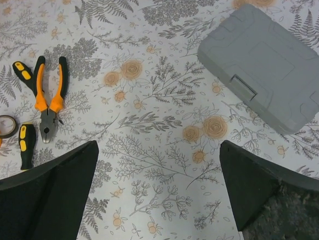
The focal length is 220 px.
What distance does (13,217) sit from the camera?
0.213 feet

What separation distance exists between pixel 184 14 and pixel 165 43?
70 mm

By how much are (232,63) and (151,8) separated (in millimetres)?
207

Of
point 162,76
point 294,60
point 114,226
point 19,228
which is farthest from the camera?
point 162,76

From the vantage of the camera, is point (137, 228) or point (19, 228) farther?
point (137, 228)

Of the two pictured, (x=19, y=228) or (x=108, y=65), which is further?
(x=108, y=65)

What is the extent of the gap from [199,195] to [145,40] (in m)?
0.290

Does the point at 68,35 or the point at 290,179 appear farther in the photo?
the point at 68,35

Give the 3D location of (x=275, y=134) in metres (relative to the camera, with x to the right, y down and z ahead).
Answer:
(0.186, 0.022, 0.344)

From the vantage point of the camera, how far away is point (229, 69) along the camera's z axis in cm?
32.6

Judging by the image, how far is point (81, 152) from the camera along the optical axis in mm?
119

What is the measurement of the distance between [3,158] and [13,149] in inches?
1.00

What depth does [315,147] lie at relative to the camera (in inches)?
13.08

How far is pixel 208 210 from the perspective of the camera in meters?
0.331

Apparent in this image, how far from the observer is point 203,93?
1.218 ft

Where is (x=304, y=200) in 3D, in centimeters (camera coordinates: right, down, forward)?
(4.2, 2.3, 6.2)

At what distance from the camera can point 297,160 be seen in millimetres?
331

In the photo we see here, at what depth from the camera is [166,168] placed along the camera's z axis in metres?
0.352

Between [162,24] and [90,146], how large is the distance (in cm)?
34.2

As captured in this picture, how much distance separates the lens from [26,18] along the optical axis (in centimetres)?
45.1

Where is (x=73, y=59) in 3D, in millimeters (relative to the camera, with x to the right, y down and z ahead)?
(-167, -117, 416)

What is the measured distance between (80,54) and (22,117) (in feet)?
0.537

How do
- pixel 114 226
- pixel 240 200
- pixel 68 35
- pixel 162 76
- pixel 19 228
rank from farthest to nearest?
1. pixel 68 35
2. pixel 162 76
3. pixel 114 226
4. pixel 240 200
5. pixel 19 228
